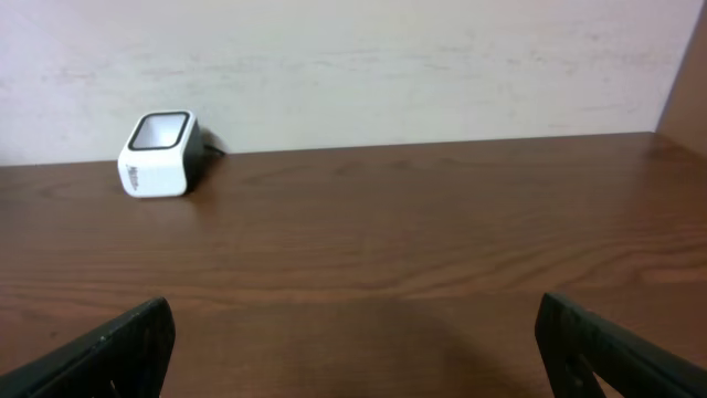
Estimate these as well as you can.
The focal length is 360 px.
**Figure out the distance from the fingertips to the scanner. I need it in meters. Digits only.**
0.441

